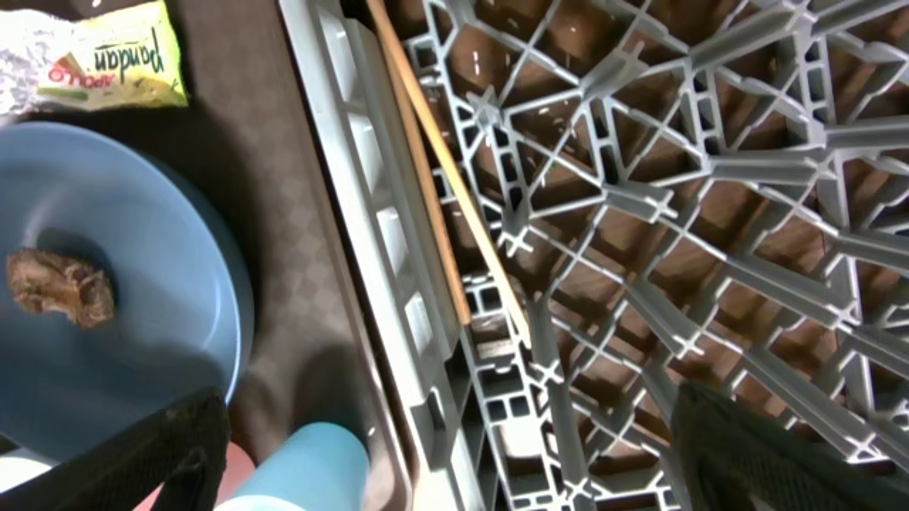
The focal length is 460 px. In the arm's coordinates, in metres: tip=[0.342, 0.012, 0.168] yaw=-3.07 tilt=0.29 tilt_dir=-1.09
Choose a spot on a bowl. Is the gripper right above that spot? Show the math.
Bowl: pixel (100, 206)
Going straight down, the gripper lands at: (485, 270)
Error right in the picture ≈ -0.243 m
Error up in the picture ≈ 0.031 m
Picture right, in the arm's axes = (cos(yaw), sin(yaw)) = (cos(-3.07), sin(-3.07)) = (-0.997, -0.072)
Picture up, in the arm's axes = (-sin(yaw), cos(yaw)) = (0.072, -0.997)
Move = error right × picture right + error up × picture up = -0.243 × (-0.997, -0.072) + 0.031 × (0.072, -0.997) = (0.245, -0.013) m
New position = tip + move = (0.342, 0.012) + (0.245, -0.013) = (0.587, -0.001) m
Length of the move = √(0.245² + (-0.013)²) = 0.245 m
Lined up (within 0.02 m)? 0.245 ≥ 0.02, so no
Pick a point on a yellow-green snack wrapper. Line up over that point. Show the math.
Yellow-green snack wrapper: pixel (115, 70)
Going straight down, the gripper lands at: (485, 270)
Error right in the picture ≈ -0.218 m
Error up in the picture ≈ 0.111 m
Picture right, in the arm's axes = (cos(yaw), sin(yaw)) = (cos(-3.07), sin(-3.07)) = (-0.997, -0.072)
Picture up, in the arm's axes = (-sin(yaw), cos(yaw)) = (0.072, -0.997)
Move = error right × picture right + error up × picture up = -0.218 × (-0.997, -0.072) + 0.111 × (0.072, -0.997) = (0.225, -0.095) m
New position = tip + move = (0.342, 0.012) + (0.225, -0.095) = (0.567, -0.083) m
Length of the move = √(0.225² + (-0.095)²) = 0.244 m
Lined up before the move (within 0.02 m)? 0.244 ≥ 0.02, so no
